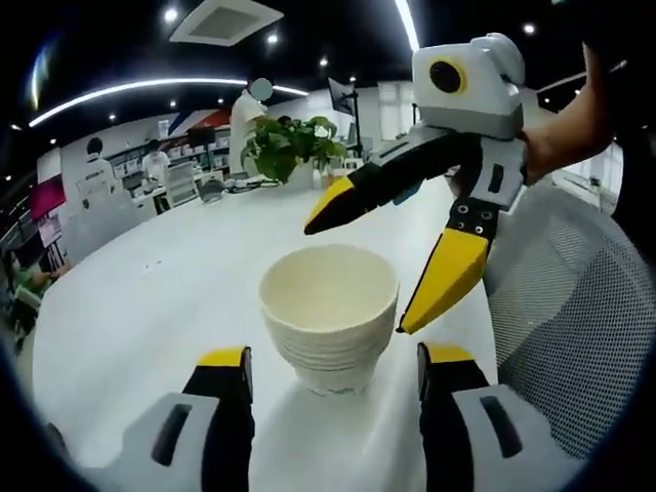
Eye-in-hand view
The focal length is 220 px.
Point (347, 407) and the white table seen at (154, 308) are 31.6 centimetres apart.
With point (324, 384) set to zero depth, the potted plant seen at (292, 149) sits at 56.2 centimetres.
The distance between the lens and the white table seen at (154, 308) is 24.6 centimetres.
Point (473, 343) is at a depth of 17.5 centimetres.
